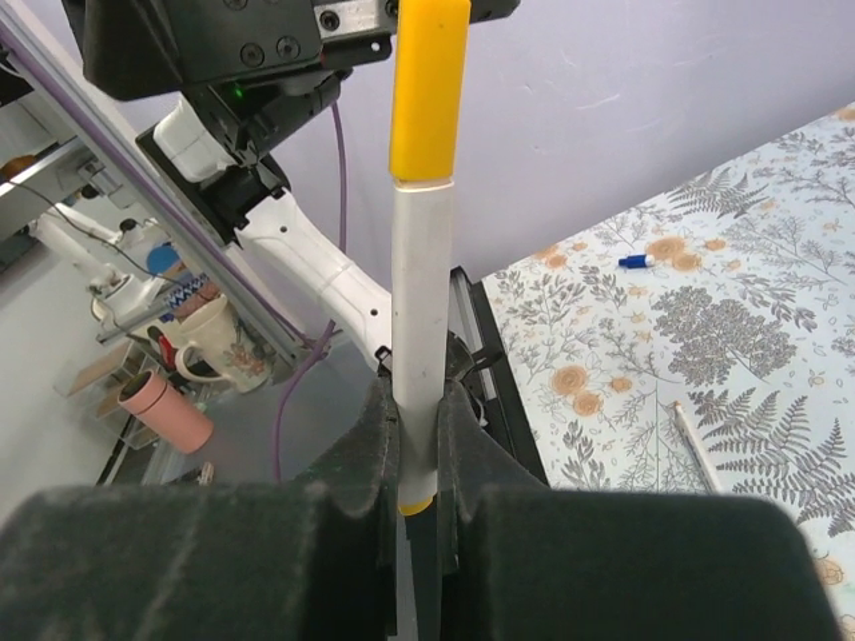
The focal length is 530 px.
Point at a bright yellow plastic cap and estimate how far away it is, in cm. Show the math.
Location: (432, 26)
Edge pixels: (394, 88), (460, 92)
Size in pixels = sqrt((460 - 394)**2 + (92 - 88)**2) = 66 px
Real size ~ 1.1 cm
Distance = focal length * real size / size in pixels = 530 * 1.1 / 66 = 8.8 cm
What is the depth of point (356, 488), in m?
0.077
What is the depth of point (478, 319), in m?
0.714
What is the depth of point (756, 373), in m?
0.465
